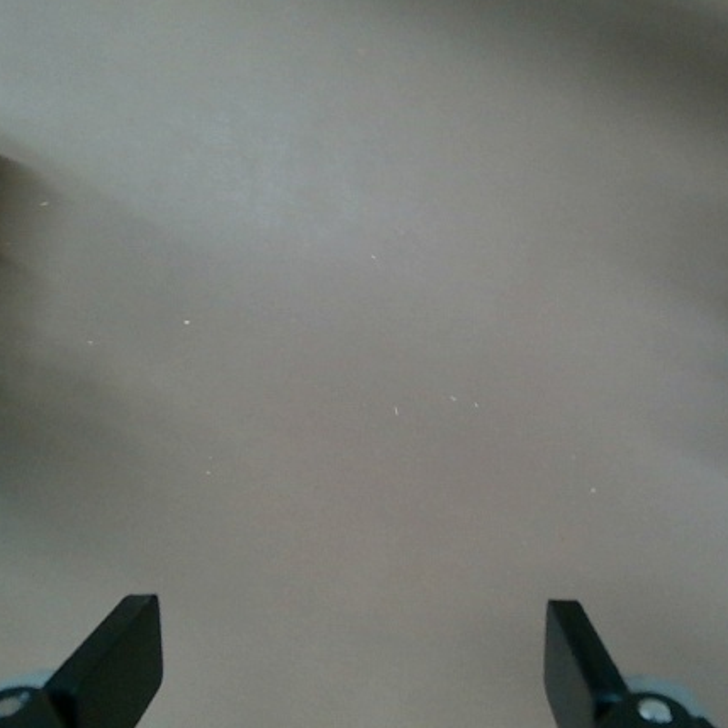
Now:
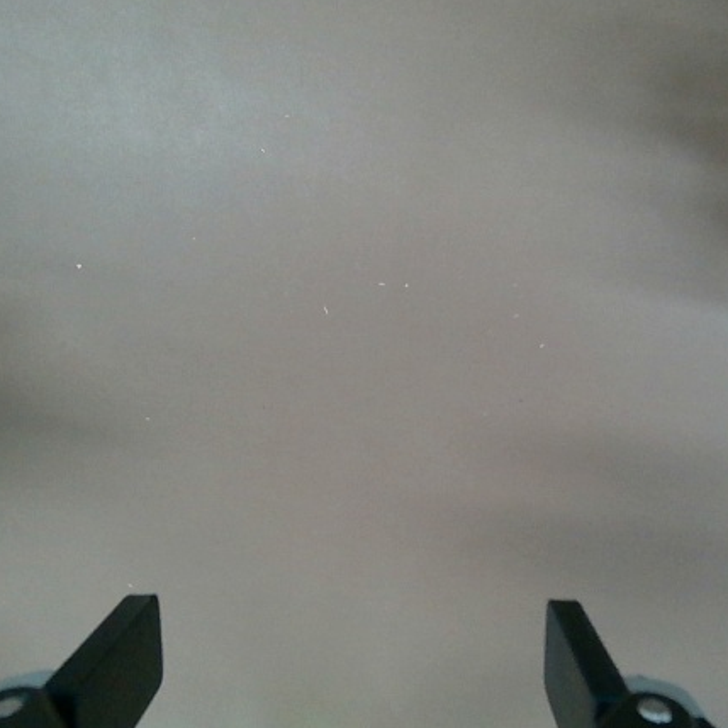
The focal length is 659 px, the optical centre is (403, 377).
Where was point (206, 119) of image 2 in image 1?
[330, 220]
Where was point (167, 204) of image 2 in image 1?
[277, 285]
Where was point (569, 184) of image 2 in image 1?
[648, 344]
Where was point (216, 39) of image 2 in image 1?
[356, 156]
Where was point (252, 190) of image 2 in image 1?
[355, 289]
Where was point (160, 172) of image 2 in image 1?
[279, 257]
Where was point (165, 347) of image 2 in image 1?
[242, 411]
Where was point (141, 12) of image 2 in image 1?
[299, 123]
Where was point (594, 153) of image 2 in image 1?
[678, 321]
